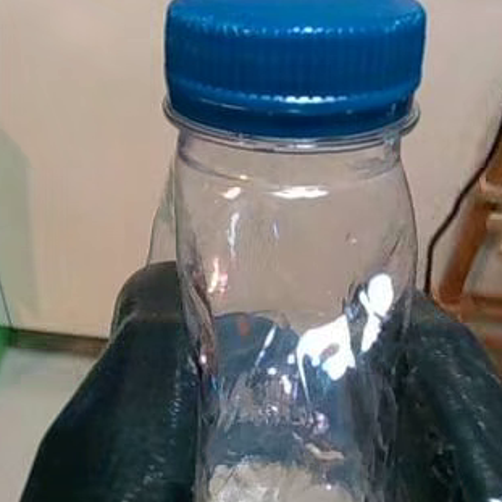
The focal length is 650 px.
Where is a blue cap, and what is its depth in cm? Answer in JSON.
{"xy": [268, 58], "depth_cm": 6.1}
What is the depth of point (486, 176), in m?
0.648
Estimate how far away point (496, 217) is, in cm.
65.4
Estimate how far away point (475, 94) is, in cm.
60.3
